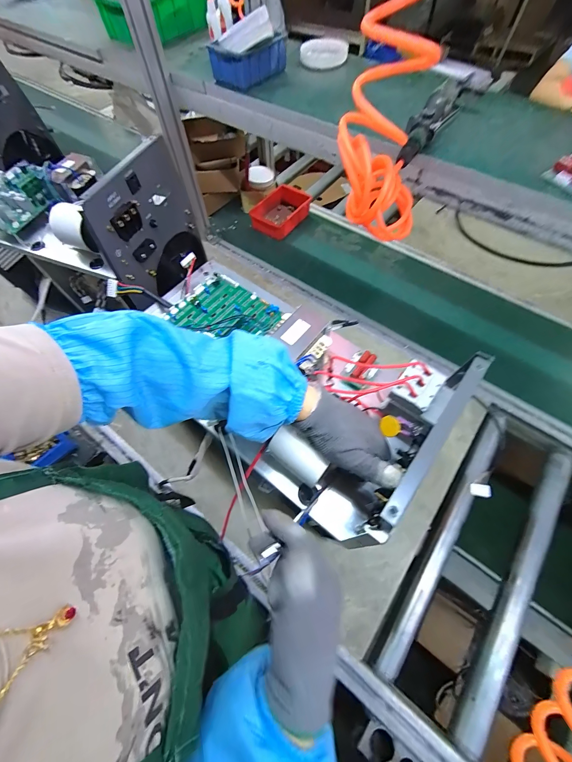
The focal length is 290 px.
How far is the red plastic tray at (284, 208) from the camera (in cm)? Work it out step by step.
Endpoints: (260, 232), (302, 190)
True size ~ 20.6 cm
Size in the image = sqrt((302 - 260)**2 + (232 - 190)**2) = 59 px
Distance from the camera = focal length * true size / size in the image = 290 * 20.6 / 59 = 101.3 cm
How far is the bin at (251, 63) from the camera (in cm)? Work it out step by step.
Endpoints: (211, 70), (286, 60)
True size ~ 15.6 cm
Size in the image = sqrt((286 - 211)**2 + (70 - 60)**2) = 76 px
Distance from the camera = focal length * true size / size in the image = 290 * 15.6 / 76 = 59.5 cm
